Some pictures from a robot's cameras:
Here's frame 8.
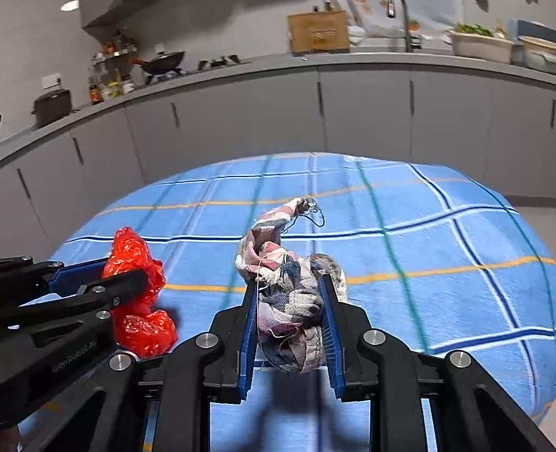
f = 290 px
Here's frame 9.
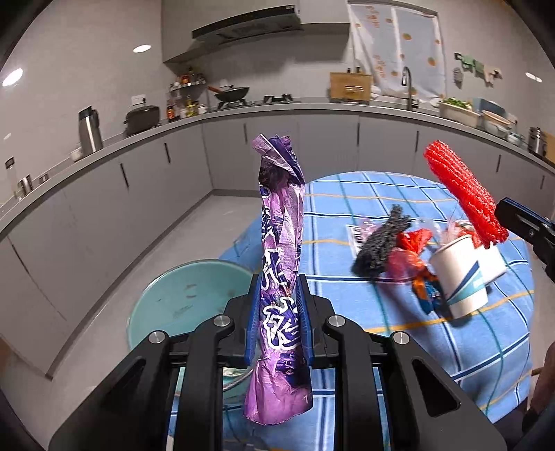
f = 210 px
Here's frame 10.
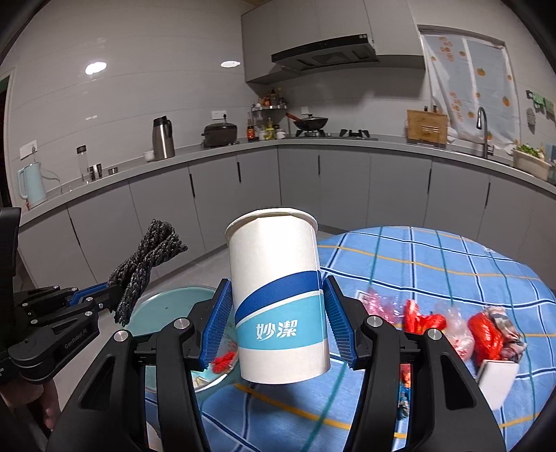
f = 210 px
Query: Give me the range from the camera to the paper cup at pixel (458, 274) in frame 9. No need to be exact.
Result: 171 millimeters
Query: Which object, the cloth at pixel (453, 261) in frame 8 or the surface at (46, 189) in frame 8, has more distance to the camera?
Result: the surface at (46, 189) in frame 8
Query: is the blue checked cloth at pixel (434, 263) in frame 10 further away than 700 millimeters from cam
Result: no
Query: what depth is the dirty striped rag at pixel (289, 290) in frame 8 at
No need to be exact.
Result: 114 millimeters
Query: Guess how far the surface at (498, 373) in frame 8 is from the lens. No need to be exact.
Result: 129 millimeters
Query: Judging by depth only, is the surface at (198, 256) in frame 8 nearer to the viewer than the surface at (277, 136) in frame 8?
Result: yes
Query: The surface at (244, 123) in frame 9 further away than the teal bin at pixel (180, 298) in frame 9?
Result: yes
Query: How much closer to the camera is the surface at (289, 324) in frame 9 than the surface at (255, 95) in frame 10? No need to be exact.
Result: 1969 millimeters
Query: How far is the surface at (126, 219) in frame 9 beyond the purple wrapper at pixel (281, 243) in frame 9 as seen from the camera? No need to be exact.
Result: 912 millimeters
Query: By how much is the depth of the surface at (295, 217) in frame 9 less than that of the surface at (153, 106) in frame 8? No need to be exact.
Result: 1365 millimeters
